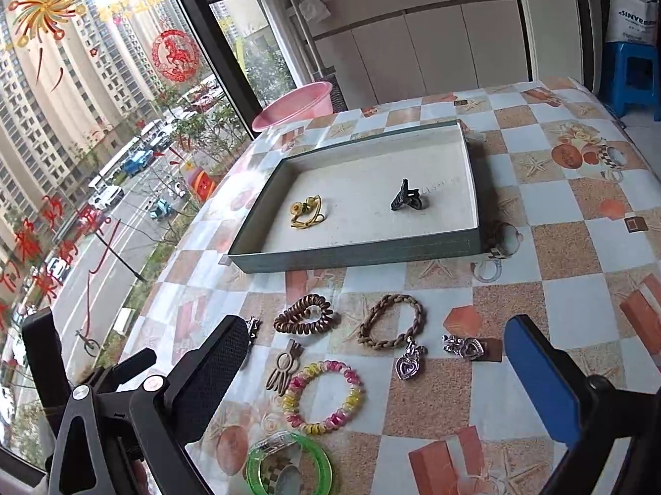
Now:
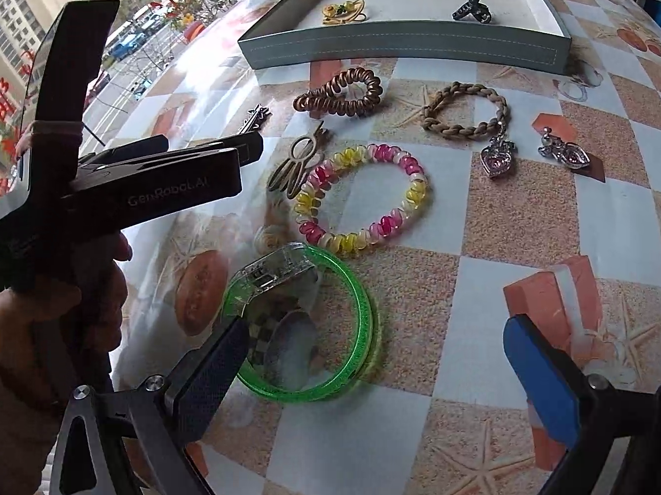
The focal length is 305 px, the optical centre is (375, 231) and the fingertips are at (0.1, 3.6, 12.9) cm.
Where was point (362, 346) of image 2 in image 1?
[325, 486]
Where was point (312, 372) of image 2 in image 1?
out of view
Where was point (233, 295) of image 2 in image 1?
[253, 457]
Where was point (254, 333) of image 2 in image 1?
[267, 476]
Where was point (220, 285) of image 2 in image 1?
[244, 449]
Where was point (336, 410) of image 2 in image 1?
out of view
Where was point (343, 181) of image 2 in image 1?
[311, 384]
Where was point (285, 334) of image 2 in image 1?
[285, 477]
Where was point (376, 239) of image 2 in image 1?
[330, 426]
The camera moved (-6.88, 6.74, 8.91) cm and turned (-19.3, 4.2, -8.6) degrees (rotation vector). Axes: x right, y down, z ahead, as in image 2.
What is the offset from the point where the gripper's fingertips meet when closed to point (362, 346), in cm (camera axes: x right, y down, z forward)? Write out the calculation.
In image 1: (325, 486)
Lens distortion: too large to triangulate
Depth by eye ≈ 12.5 cm
Right of the camera ≈ -0.5 cm
Down from the camera ≈ 4.9 cm
From the fingertips = (right, down, depth) − fingertips = (-0.5, 4.9, 12.5) − (0.1, 3.6, 12.9) = (-0.6, 1.3, -0.4) cm
Is that point where the fingertips would close? maybe
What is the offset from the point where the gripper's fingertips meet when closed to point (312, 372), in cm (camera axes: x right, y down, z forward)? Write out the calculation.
In image 1: out of view, so can't triangulate
Depth by eye ≈ 12.7 cm
Right of the camera ≈ -2.9 cm
Down from the camera ≈ 6.5 cm
From the fingertips = (right, down, depth) − fingertips = (-2.9, 6.5, 12.7) − (0.1, 3.6, 12.9) = (-3.0, 2.9, -0.2) cm
Is that point where the fingertips would close? no
